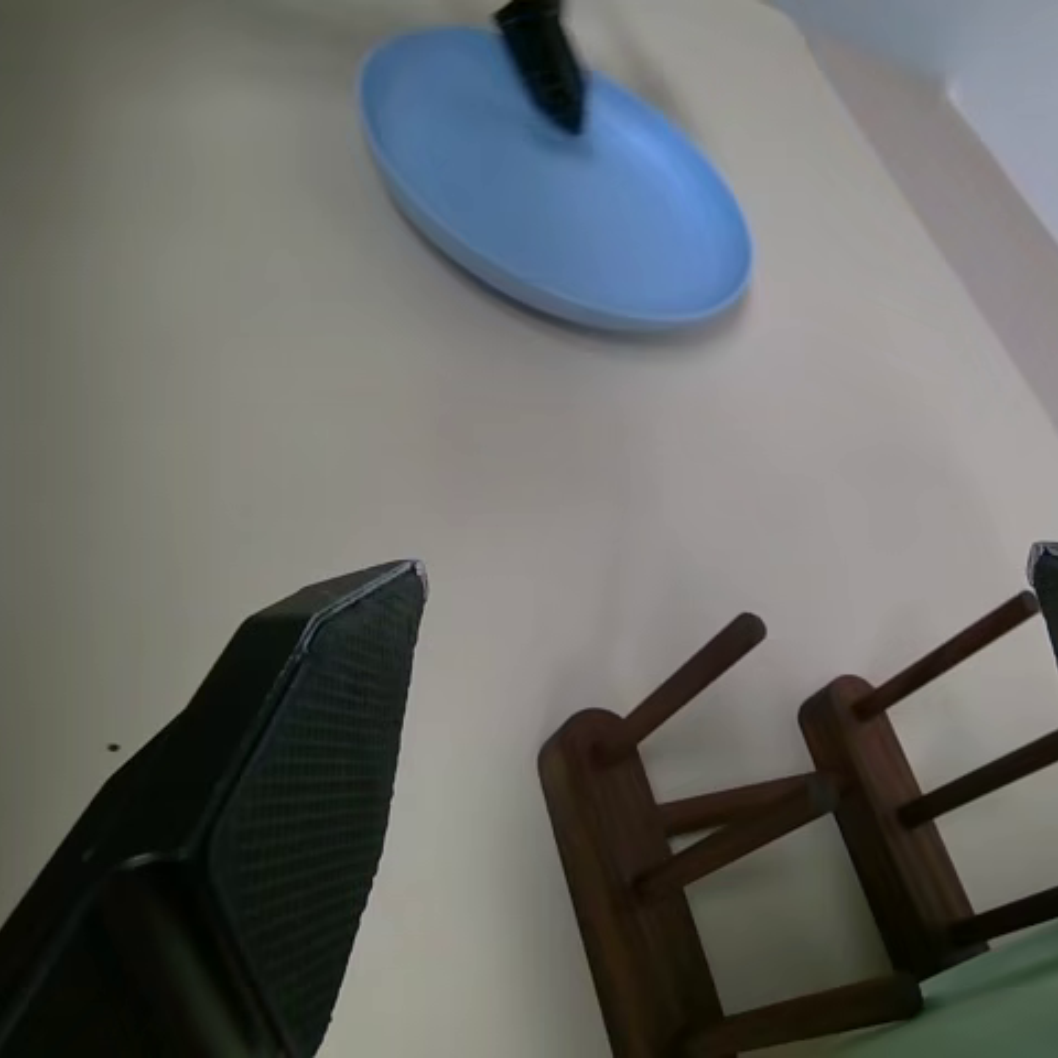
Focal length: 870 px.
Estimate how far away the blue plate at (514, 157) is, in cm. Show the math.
True span ≈ 18.8 cm
Opposite edges: (366, 59), (733, 303)
Span in the image = √((733 − 366)² + (303 − 59)²) = 441 px
Depth = focal length × true span ÷ span in the image = 870 × 18.8 ÷ 441 = 37.1 cm
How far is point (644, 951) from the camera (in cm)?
22.1
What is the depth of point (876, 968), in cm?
27.0
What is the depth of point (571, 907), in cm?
23.5
